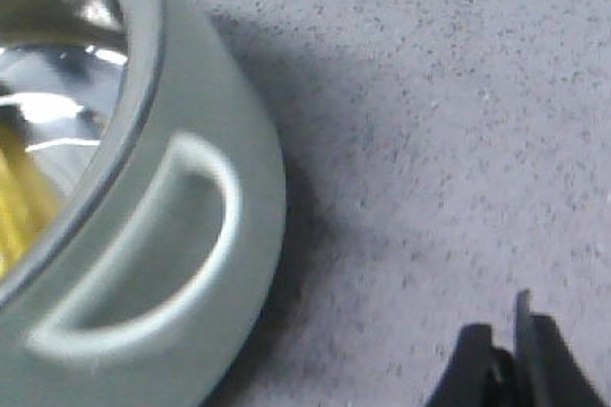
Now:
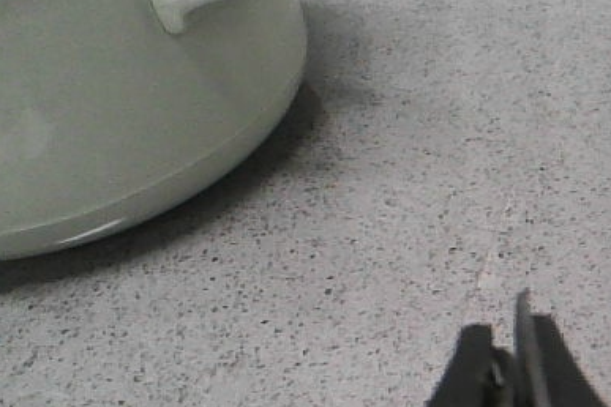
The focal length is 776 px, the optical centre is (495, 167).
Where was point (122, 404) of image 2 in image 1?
out of view
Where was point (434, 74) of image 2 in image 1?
[452, 206]
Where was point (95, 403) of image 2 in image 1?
out of view
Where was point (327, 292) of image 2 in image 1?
out of view
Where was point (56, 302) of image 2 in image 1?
out of view
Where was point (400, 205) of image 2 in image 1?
out of view
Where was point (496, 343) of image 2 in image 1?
on the gripper
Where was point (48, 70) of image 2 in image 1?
out of view
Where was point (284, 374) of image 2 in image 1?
out of view
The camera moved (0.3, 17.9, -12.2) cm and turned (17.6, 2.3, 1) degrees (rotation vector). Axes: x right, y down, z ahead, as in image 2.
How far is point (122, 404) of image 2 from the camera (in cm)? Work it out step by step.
Same point in image 1: out of view, so can't triangulate
Estimated depth: about 29.6 cm
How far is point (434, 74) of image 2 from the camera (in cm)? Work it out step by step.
Same point in image 1: (452, 206)
Lens distortion: small
With the camera's turn undone = (452, 206) rotated by (-17.6, -2.3, -1) degrees = (419, 458)
Disparity in y = 458 - 74 = 384 px
Pixels from centre = 458 - 167 = 291 px
Depth = (focal length * move down - pixels from centre * move ahead) / disparity = (776 * 17.9 - 291 * (-12.2)) / 384 = (13890.4 - (-3550.2)) / 384 = 17440.6 / 384 = 45.4 cm
